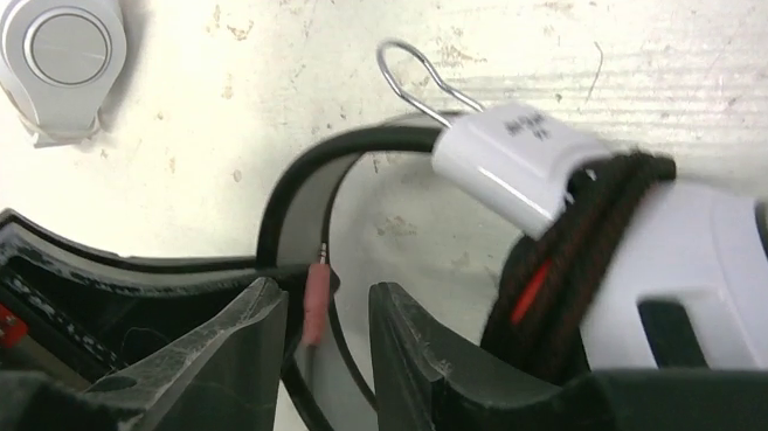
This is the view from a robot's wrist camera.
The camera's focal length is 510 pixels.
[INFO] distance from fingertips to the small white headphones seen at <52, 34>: 0.244 m
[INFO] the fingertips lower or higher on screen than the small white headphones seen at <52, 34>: lower
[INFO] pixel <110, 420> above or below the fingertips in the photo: below
